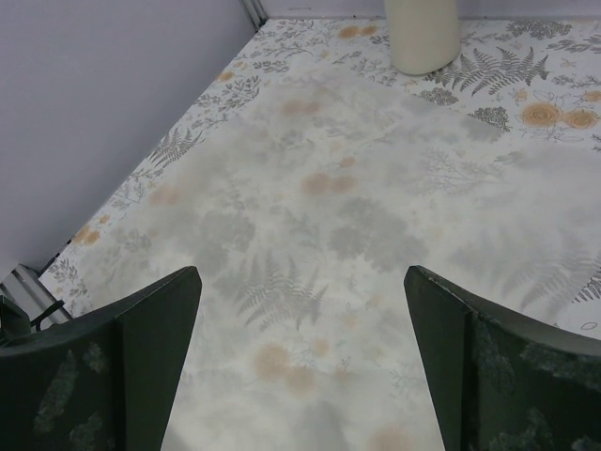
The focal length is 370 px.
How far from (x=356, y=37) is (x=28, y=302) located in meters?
0.724

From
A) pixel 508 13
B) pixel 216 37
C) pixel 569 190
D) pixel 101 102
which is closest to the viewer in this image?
pixel 569 190

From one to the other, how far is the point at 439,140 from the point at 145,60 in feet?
1.913

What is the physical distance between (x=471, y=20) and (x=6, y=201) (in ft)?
2.703

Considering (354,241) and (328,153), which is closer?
(354,241)

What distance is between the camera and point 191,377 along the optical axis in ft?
1.369

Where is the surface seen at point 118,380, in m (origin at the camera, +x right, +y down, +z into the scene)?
(-0.044, 0.036, 0.086)

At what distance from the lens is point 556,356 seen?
0.199 feet

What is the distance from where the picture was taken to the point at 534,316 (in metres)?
0.327

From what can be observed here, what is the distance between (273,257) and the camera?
465mm

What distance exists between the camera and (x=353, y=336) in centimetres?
37.6

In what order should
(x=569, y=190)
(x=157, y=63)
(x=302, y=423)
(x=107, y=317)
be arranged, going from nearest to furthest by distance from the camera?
1. (x=107, y=317)
2. (x=302, y=423)
3. (x=569, y=190)
4. (x=157, y=63)

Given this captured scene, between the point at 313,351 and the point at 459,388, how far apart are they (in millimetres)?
298

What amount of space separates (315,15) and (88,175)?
1.844ft

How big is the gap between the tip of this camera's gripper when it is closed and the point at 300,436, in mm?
262

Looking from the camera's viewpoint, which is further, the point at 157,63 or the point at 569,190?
the point at 157,63

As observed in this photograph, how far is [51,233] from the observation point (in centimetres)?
68.8

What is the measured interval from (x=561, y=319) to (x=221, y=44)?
0.821 m

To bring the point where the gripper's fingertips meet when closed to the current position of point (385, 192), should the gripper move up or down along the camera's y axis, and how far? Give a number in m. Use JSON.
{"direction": "up", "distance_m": 0.066}

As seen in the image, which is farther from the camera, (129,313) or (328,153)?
(328,153)

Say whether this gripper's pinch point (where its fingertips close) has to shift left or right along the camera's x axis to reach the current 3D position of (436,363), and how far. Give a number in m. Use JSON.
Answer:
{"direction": "right", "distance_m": 0.044}

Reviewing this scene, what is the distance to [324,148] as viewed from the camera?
1.759 ft

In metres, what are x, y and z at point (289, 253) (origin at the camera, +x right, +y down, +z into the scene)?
(-0.018, 0.030, 0.460)

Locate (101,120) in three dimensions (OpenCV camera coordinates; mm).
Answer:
(-383, -206, 690)

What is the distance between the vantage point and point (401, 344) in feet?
1.167

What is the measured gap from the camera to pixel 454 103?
49.4 cm

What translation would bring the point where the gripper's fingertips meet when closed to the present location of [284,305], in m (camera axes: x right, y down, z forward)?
(-0.021, 0.068, 0.275)
